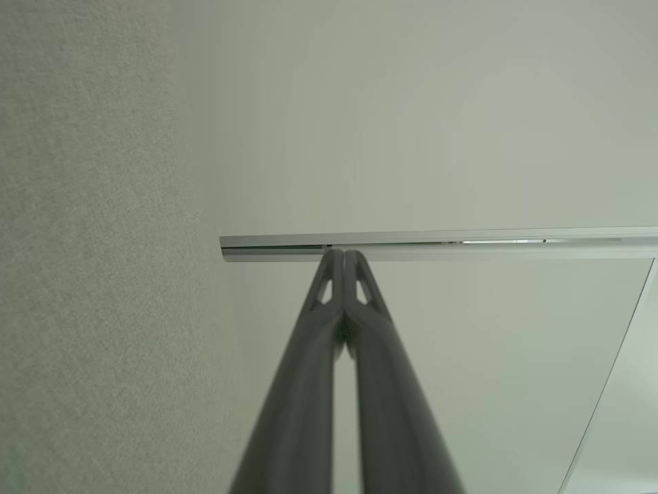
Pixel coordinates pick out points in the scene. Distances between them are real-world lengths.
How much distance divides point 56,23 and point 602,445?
4.283 ft

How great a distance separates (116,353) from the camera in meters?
0.221

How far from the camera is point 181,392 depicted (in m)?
0.305

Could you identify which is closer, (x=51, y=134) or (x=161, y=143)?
(x=51, y=134)

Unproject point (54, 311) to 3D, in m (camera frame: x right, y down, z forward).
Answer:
(-0.140, 0.033, 0.177)

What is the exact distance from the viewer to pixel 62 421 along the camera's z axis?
0.179 m

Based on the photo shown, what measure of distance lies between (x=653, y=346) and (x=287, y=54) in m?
1.035

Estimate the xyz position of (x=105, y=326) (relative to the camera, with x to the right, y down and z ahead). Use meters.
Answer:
(-0.136, 0.048, 0.212)

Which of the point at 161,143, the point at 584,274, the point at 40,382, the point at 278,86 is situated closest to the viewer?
the point at 40,382

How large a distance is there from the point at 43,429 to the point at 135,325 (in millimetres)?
82

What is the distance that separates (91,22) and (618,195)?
0.853 meters

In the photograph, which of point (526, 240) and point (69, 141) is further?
point (526, 240)

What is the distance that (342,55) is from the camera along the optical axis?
1.864ft

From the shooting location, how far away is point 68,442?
0.181 metres

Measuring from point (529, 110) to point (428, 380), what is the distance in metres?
0.659

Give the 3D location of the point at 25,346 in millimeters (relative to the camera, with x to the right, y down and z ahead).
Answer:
(-142, 47, 161)

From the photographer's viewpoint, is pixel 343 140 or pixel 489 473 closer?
pixel 343 140

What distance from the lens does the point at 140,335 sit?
0.246m

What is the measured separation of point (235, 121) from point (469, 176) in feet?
1.520

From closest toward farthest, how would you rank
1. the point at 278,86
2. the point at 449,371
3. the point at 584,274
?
the point at 278,86
the point at 584,274
the point at 449,371

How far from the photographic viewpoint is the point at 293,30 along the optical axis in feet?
1.823

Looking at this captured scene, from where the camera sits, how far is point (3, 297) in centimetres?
15.2

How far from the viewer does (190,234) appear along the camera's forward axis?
0.341 m
